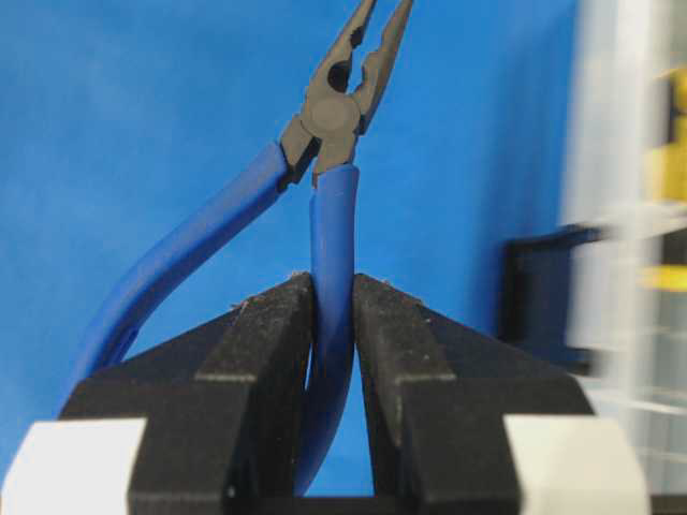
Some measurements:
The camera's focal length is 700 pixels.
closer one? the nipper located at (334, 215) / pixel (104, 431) pixel (104, 431)
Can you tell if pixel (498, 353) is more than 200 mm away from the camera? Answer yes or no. no
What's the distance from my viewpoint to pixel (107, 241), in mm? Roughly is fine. 286
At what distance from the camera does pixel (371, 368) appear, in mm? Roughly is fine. 118
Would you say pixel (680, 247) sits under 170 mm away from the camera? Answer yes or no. no
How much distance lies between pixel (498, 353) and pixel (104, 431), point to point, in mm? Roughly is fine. 54
